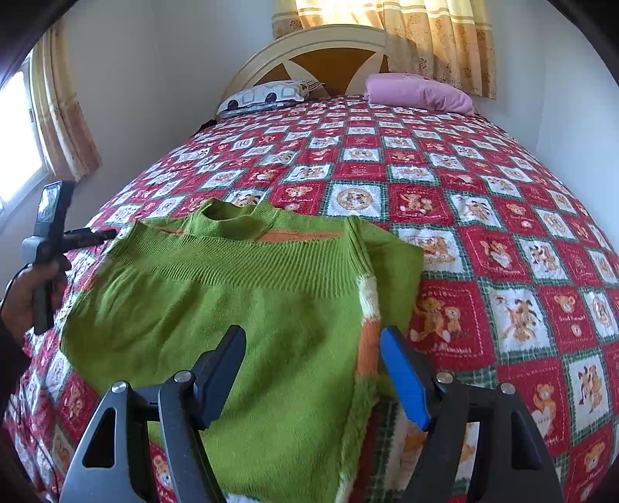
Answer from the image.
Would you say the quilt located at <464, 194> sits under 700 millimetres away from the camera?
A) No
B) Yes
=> B
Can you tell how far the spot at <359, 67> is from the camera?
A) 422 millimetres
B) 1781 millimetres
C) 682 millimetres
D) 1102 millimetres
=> D
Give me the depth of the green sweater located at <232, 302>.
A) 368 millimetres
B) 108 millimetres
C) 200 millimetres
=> C
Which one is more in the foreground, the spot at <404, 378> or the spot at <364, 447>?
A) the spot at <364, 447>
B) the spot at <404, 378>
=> B
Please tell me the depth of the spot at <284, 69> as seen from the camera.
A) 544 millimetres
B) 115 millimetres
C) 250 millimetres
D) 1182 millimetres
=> D
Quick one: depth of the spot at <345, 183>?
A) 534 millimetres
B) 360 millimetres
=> B
